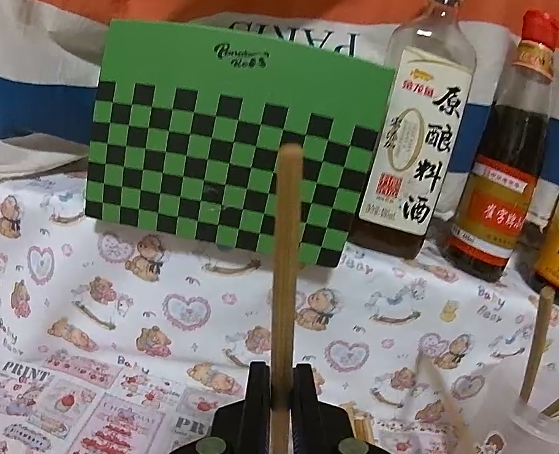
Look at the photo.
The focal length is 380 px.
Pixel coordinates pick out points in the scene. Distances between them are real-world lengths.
* **point (429, 208) to point (235, 254) dist:** 15.4 cm.
* **point (78, 141) z-depth:** 29.6 cm.
* **point (78, 141) distance from point (540, 389):** 45.5 cm.
* **point (540, 389) depth (from camera):** 24.1 cm.
